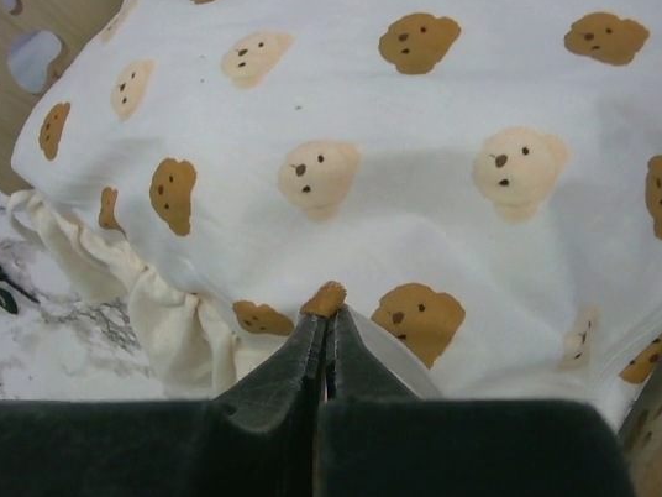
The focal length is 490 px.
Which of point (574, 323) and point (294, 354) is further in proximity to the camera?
point (574, 323)

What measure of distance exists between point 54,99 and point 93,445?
36.8 centimetres

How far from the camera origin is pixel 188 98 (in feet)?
0.82

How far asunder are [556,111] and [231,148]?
0.474 feet

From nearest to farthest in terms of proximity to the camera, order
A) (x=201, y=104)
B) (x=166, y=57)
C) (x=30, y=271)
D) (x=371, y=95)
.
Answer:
(x=371, y=95) → (x=201, y=104) → (x=166, y=57) → (x=30, y=271)

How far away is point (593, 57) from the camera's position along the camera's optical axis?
0.21 metres

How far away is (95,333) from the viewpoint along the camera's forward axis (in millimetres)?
502

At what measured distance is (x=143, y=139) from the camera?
0.26m

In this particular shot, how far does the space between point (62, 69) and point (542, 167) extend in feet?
1.24

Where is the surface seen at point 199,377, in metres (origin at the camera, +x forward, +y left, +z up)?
(0.333, 0.090, -0.088)

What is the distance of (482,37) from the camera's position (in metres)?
0.22

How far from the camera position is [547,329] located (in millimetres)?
191

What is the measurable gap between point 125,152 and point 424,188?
172 mm

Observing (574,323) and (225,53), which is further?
(225,53)

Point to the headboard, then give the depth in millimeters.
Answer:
(26,30), 368 millimeters

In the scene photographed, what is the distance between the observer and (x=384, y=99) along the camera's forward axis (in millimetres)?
216

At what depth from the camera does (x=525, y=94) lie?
20.2cm

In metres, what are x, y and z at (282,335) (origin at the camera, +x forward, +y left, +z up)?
(0.244, 0.024, -0.044)
